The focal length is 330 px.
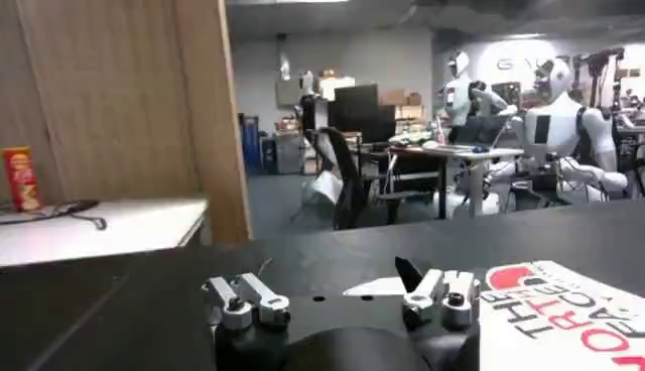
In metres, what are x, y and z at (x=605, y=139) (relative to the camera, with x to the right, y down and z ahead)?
(1.447, -0.235, 1.677)

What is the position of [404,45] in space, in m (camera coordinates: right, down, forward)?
(1.609, -2.667, 6.315)

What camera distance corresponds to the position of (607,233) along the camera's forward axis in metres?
0.58

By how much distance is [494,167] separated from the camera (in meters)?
2.17

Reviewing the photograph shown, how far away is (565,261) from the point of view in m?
0.49

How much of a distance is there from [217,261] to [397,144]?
2052mm

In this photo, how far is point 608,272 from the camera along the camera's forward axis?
1.467 feet

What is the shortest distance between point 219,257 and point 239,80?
259.19 inches

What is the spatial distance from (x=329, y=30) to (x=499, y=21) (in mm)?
3132

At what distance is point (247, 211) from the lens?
1.12 m

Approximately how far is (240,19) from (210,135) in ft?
19.66

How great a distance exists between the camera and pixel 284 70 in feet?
21.40

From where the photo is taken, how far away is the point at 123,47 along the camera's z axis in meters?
1.26

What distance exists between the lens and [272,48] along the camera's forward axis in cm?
645.7

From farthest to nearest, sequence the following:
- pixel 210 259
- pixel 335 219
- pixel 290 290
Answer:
pixel 335 219, pixel 210 259, pixel 290 290

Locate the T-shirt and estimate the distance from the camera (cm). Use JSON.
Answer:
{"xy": [564, 319], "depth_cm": 35.7}

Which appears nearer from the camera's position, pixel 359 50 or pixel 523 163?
pixel 523 163

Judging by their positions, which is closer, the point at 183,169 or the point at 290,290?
the point at 290,290
